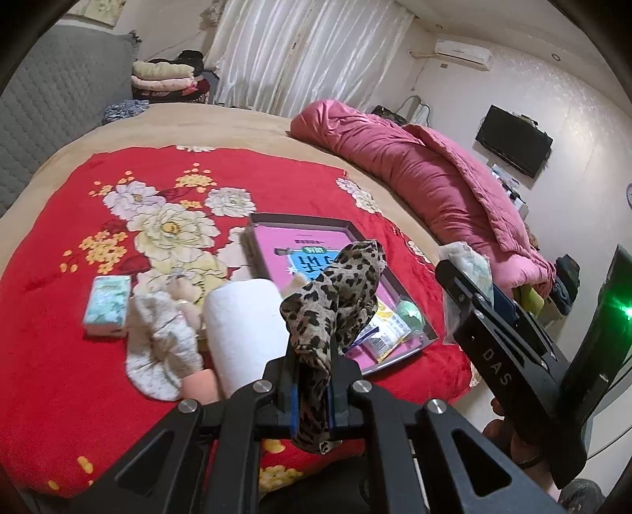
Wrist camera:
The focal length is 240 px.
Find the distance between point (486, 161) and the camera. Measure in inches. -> roughly 71.9 inches
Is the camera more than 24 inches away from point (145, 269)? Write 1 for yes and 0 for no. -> 0
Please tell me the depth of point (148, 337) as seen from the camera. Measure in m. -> roughly 0.203 metres
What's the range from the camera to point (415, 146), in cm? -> roughly 84.0 centimetres
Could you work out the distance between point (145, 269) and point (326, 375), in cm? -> roughly 31.2 centimetres
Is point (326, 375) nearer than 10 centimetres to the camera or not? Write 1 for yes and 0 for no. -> 1
